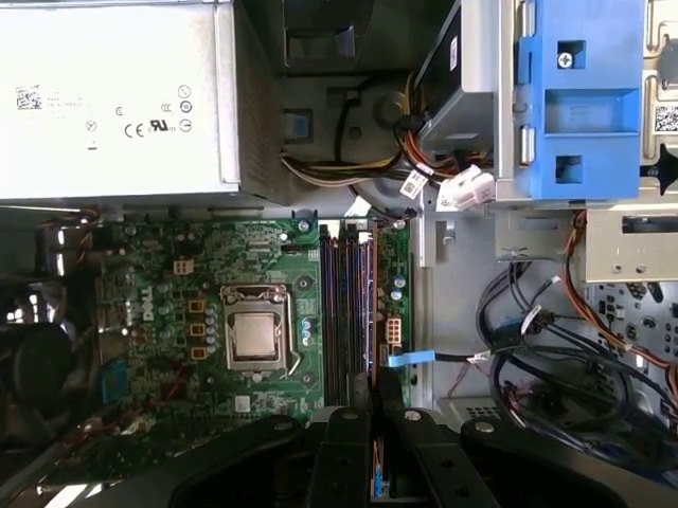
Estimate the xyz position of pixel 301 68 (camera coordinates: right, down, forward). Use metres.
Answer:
(-0.028, -0.138, 0.303)

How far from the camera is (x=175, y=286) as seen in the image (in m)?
0.322

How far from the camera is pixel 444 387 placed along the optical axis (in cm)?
34.3

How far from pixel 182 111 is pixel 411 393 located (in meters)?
0.267

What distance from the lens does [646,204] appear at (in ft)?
0.561

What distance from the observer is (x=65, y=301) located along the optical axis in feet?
0.802

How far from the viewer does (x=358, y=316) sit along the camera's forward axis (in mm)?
317

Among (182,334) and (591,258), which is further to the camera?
(182,334)

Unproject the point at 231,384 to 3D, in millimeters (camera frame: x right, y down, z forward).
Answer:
(-85, 99, 328)

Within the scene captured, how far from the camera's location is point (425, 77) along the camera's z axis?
0.796 feet

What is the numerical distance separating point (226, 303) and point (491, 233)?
215 mm

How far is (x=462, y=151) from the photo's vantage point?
30.1 centimetres

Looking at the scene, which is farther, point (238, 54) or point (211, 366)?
point (211, 366)

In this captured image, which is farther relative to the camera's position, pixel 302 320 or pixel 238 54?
pixel 302 320

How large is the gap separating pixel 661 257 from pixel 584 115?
0.068 m

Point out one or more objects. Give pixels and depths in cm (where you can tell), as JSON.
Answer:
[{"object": "blue cable", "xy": [407, 360]}, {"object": "motherboard", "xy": [180, 264], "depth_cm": 31.1}, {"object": "CPU socket", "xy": [254, 333], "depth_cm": 31.9}]

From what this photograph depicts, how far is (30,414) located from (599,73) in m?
0.306

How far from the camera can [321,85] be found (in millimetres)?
318
